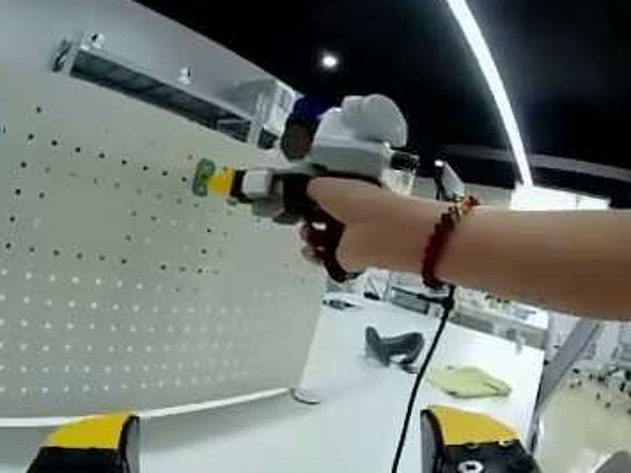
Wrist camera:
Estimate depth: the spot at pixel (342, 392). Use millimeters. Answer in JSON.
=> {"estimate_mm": 679}
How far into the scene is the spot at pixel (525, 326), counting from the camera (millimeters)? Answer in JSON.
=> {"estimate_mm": 2976}
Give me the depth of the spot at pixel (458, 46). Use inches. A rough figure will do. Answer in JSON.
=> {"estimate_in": 117}
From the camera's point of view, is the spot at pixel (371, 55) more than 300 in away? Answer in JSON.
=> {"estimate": false}
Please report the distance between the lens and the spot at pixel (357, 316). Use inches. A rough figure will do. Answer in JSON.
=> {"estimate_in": 61}
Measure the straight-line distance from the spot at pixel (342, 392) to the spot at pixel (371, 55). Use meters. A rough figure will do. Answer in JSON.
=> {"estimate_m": 3.58}
